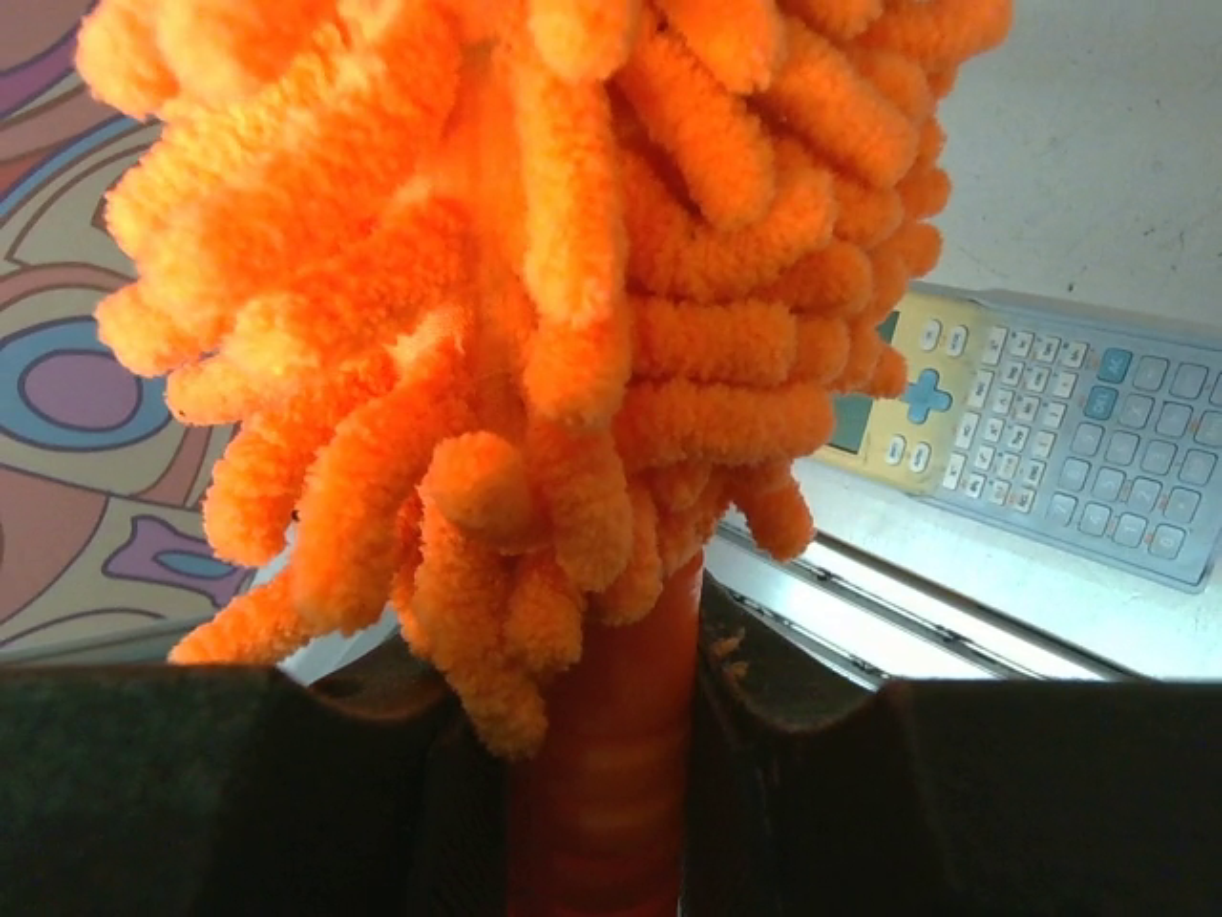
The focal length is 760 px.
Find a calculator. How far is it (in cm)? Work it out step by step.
Location: (1058, 421)
Opposite edges: (1007, 528), (1084, 306)
Apparent size = √((1084 − 1007)² + (528 − 306)²) = 235 px
Real size ≈ 8.3 cm
Distance = focal length × real size ÷ apparent size = 760 × 8.3 ÷ 235 = 26.8 cm
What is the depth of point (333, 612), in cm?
6.6
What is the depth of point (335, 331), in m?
0.062
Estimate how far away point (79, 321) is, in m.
0.511
